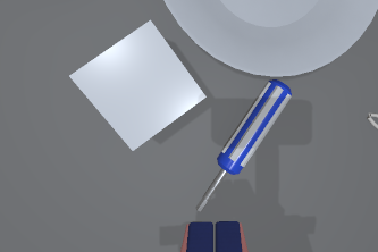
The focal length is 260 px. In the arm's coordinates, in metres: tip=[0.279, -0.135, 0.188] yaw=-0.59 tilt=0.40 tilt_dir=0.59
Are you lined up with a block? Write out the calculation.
Block: at (138, 85)
Spot straight below the gripper: (195, 168)
Error right in the picture: about -0.034 m
Error up in the picture: about 0.067 m
Picture right, in the arm's axes = (cos(yaw), sin(yaw)) = (cos(-0.59), sin(-0.59)) = (0.831, -0.556)
Picture up, in the arm's axes = (-sin(yaw), cos(yaw)) = (0.556, 0.831)
Move = error right * picture right + error up * picture up = -0.034 * (0.831, -0.556) + 0.067 * (0.556, 0.831) = (0.009, 0.075) m
New position = tip + move = (0.279, -0.135) + (0.009, 0.075) = (0.288, -0.060) m
Length of the move = sqrt(0.009^2 + 0.075^2) = 0.076 m
Lined up (within 0.02 m)? 0.076 >= 0.02, so no
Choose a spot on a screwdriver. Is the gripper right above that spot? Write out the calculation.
Screwdriver: at (249, 133)
Spot straight below the gripper: (195, 168)
Error right in the picture: about 0.038 m
Error up in the picture: about 0.031 m
Picture right, in the arm's axes = (cos(yaw), sin(yaw)) = (cos(-0.59), sin(-0.59)) = (0.831, -0.556)
Picture up, in the arm's axes = (-sin(yaw), cos(yaw)) = (0.556, 0.831)
Move = error right * picture right + error up * picture up = 0.038 * (0.831, -0.556) + 0.031 * (0.556, 0.831) = (0.049, 0.005) m
New position = tip + move = (0.279, -0.135) + (0.049, 0.005) = (0.328, -0.130) m
Length of the move = sqrt(0.049^2 + 0.005^2) = 0.049 m
Lined up (within 0.02 m)? 0.049 >= 0.02, so no
